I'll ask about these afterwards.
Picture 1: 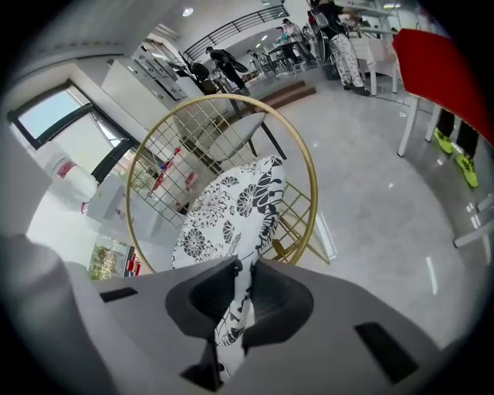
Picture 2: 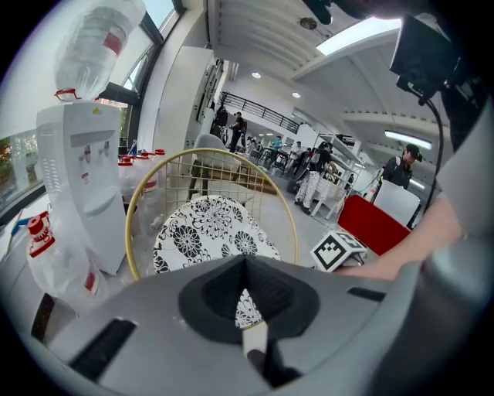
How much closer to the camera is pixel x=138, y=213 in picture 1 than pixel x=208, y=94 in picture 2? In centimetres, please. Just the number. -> 81.9
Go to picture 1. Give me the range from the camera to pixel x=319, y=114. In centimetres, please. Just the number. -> 109.7
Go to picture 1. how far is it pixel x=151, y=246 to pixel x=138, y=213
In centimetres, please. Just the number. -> 22.4
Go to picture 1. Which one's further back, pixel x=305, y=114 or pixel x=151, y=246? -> pixel x=305, y=114
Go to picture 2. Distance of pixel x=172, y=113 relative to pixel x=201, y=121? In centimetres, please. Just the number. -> 64.4
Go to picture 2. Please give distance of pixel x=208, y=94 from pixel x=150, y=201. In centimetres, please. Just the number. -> 169.0
